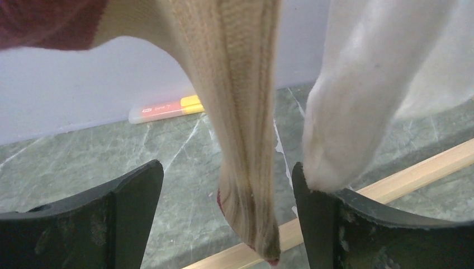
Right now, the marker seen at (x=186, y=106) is seven inches from the gripper tips.
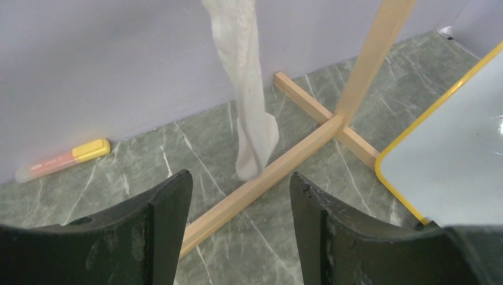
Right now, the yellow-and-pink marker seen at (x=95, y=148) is twelve inches from the gripper tips.
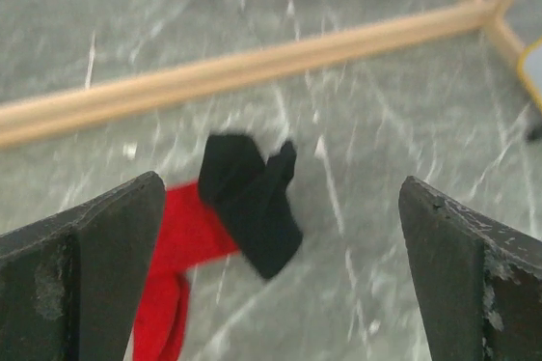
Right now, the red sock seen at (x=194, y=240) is eight inches from the gripper tips.
